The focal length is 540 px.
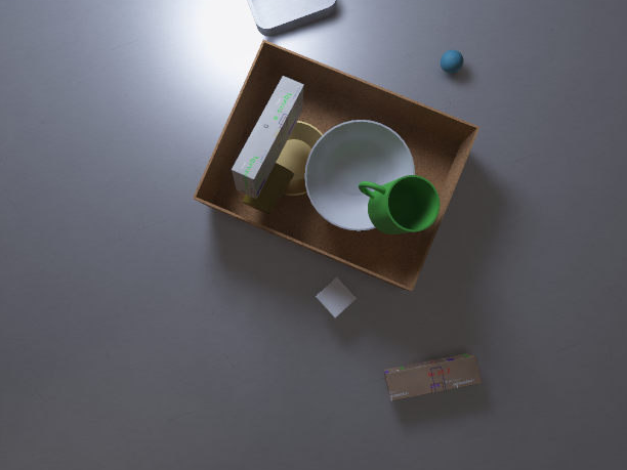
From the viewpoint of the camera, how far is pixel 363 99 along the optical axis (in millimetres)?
1000

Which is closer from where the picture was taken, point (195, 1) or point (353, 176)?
point (353, 176)

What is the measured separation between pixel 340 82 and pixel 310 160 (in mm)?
159

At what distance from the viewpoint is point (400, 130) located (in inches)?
40.32

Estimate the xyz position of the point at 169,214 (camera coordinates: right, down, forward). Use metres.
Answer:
(-0.275, -0.039, 1.031)

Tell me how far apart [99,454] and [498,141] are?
94.9 centimetres

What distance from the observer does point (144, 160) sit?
104.0cm

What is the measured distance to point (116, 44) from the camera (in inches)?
41.67

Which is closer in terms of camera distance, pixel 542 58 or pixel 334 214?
pixel 334 214

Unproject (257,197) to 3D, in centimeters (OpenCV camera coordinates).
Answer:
(-9.5, -6.4, 91.2)

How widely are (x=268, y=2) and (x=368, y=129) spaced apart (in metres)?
0.35

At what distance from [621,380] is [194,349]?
31.07 inches

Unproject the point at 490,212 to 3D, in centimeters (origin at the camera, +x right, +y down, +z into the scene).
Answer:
(33.3, -4.3, 101.0)

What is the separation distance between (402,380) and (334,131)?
1.487ft

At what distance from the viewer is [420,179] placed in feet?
2.77

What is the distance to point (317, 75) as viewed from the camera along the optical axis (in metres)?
0.97

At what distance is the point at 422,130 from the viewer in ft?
3.35

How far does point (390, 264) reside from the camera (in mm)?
1007

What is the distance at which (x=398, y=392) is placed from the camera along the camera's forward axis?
95.3 cm

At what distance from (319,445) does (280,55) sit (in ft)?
2.33
